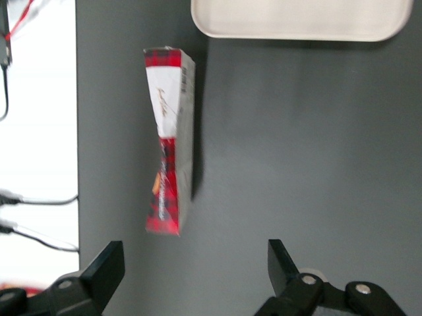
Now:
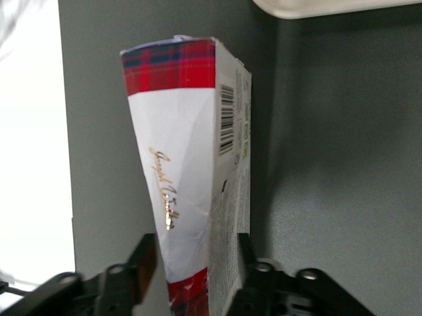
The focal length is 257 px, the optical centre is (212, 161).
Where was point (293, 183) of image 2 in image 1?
[215, 122]
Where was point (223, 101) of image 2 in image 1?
[183, 72]
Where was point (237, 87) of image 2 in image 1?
[187, 68]
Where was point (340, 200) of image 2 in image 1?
[237, 131]
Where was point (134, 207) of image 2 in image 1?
[122, 139]
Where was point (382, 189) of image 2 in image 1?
[255, 125]
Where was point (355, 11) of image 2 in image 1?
[243, 38]
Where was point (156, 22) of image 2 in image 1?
[142, 27]
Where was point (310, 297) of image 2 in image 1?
on the gripper
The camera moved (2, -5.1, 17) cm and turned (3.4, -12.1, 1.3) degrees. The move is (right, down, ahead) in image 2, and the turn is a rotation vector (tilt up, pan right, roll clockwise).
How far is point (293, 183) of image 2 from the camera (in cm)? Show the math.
In image 1: (215, 122)
Lens distortion: small
With the camera's turn undone = (215, 122) rotated by (-3.4, 12.1, -1.3) degrees = (269, 136)
Parallax in y = 136 - 183 = -47 px
Pixels from centre = 136 - 161 = -25 px
Depth = (focal length * move down - pixels from centre * move ahead) / parallax = (257 * (-5.1) - (-25) * 17) / (-47) = (-1310.7 - (-425)) / (-47) = -885.7 / (-47) = 18.8 cm
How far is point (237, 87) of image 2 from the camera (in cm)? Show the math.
In image 1: (187, 68)
Lens distortion: small
With the camera's turn undone = (187, 68) rotated by (-3.4, 12.1, -1.3) degrees = (240, 85)
Parallax in x = 240 - 237 = 3 px, too small to triangulate
Estimated depth ≈ 12.3 cm
